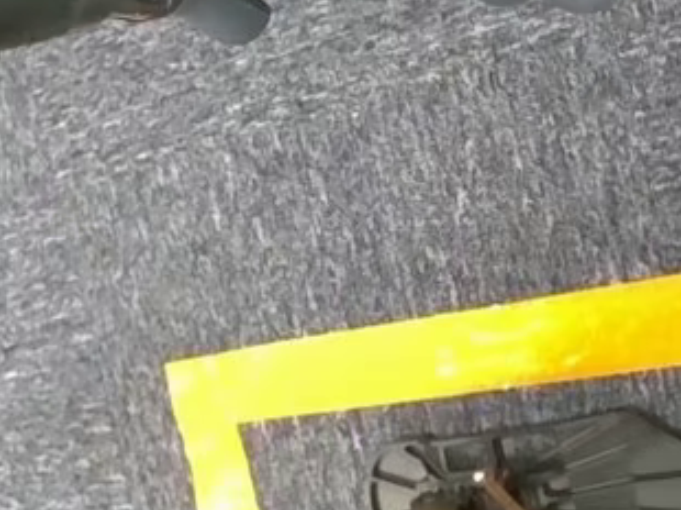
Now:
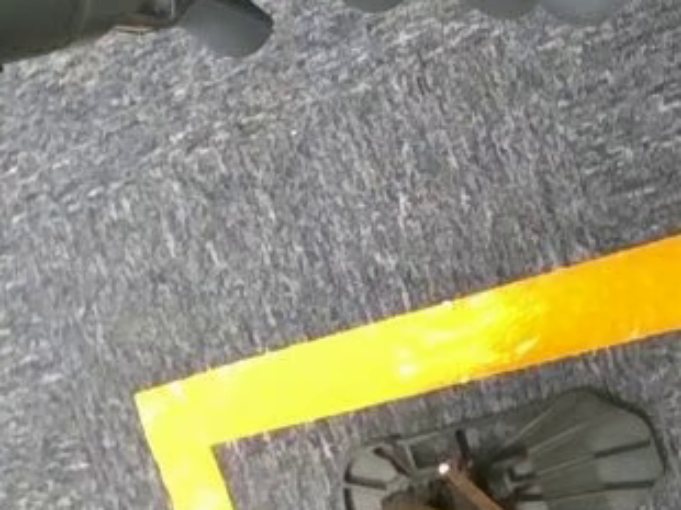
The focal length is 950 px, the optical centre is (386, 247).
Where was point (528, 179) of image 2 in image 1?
[594, 188]
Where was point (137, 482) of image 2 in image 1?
[159, 452]
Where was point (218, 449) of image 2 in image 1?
[245, 428]
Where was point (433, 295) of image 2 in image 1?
[483, 297]
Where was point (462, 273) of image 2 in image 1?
[515, 278]
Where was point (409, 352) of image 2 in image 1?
[452, 352]
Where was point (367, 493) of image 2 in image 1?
[396, 491]
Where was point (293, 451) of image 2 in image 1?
[321, 439]
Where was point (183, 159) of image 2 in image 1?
[237, 131]
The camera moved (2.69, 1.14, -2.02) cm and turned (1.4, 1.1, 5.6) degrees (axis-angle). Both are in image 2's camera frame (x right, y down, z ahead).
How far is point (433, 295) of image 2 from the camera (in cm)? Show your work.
In image 1: (483, 297)
Lens distortion: small
With the camera's turn undone = (483, 297) rotated by (-1.4, -1.1, -5.6) degrees = (470, 311)
Shift in x = 470 - 433 = 37 px
Pixels from centre = 470 - 386 = 84 px
Depth = (focal length * move right - pixels from centre * move ahead) / shift = (950 * 2.69 - 84 * (-2.02)) / 37 = (2555.5 - (-169.68)) / 37 = 2725.18 / 37 = 73.7 cm
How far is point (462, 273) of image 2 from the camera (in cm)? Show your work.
In image 1: (515, 278)
Lens distortion: small
With the camera's turn undone = (515, 278) rotated by (-1.4, -1.1, -5.6) degrees = (500, 289)
Shift in x = 500 - 462 = 38 px
Pixels from centre = 500 - 386 = 114 px
Depth = (focal length * move right - pixels from centre * move ahead) / shift = (950 * 2.69 - 114 * (-2.02)) / 38 = (2555.5 - (-230.28)) / 38 = 2785.78 / 38 = 73.3 cm
